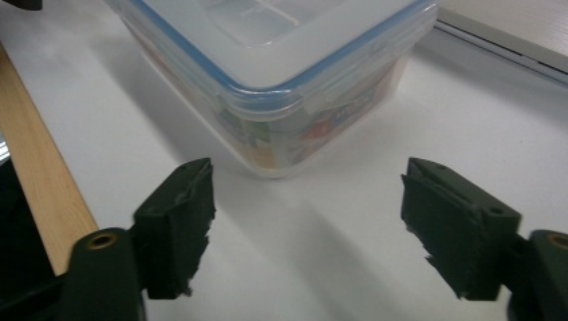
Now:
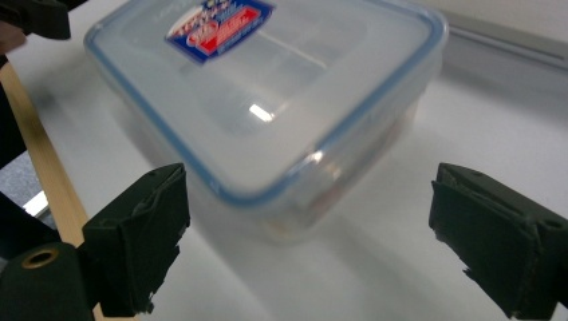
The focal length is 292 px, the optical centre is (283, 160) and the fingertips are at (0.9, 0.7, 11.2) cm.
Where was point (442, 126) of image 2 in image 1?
[422, 97]
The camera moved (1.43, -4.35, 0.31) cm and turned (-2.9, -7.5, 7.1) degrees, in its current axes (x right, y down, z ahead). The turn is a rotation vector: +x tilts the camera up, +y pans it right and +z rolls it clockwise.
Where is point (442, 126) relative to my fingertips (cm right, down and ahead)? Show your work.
Same point in image 1: (422, 97)
Lens distortion: small
Without the rotation = (422, 97) rotated by (2.9, 7.5, -7.1) degrees = (464, 55)
Disparity in y = 55 − 126 = -71 px
Pixels from centre = 55 − 160 = -105 px
Depth = (focal length × move down − pixels from centre × move ahead) / disparity = (292 × (-4.35) − (-105) × 0.31) / (-71) = (-1270.2 − (-32.55)) / (-71) = -1237.65 / (-71) = 17.4 cm
Right of the camera = (x − centre x) × depth / focal length = (442 − 283) × 17.4 / 292 = 9.5 cm
Down from the camera = (y − centre y) × depth / focal length = (126 − 160) × 17.4 / 292 = -2.0 cm
From the fingertips = (right, down, depth) − fingertips = (9.5, -2.0, 17.4) − (0.9, 0.7, 11.2) = (8.6, -2.7, 6.2) cm
Between the fingers? no
